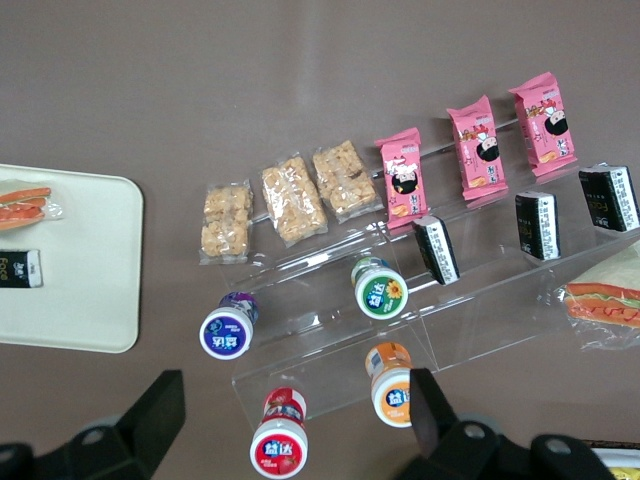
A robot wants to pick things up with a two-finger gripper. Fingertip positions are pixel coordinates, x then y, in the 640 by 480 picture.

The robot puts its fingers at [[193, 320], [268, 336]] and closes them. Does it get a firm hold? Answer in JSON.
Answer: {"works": true}

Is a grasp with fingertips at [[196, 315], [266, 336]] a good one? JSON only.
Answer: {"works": true}

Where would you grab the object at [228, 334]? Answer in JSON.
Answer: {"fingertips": [[202, 308], [260, 342]]}

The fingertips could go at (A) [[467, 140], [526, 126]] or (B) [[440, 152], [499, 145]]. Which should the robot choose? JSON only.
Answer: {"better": "B", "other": "finger_hits_object"}

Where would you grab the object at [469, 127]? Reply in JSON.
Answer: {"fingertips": [[441, 157], [499, 141]]}

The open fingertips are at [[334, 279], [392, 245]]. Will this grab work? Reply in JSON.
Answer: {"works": false, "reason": "slips"}

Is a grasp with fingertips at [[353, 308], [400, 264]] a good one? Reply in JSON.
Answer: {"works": true}

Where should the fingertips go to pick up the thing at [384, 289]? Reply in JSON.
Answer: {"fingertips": [[349, 303], [407, 270]]}

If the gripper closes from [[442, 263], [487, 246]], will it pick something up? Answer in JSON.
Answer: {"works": false, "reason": "finger_hits_object"}

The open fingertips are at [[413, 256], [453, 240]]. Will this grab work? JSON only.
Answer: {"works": true}

